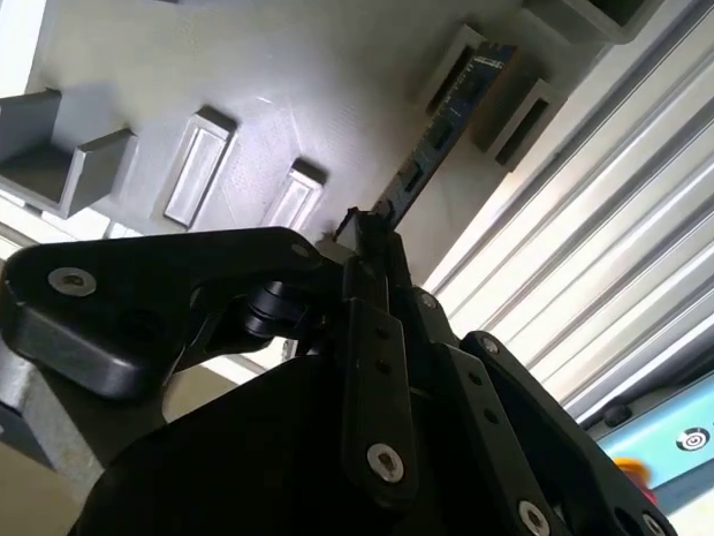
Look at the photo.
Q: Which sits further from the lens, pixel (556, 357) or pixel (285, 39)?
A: pixel (556, 357)
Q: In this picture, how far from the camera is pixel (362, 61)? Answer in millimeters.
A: 194
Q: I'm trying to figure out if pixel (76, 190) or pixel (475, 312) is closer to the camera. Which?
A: pixel (76, 190)
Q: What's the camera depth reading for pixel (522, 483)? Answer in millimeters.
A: 69
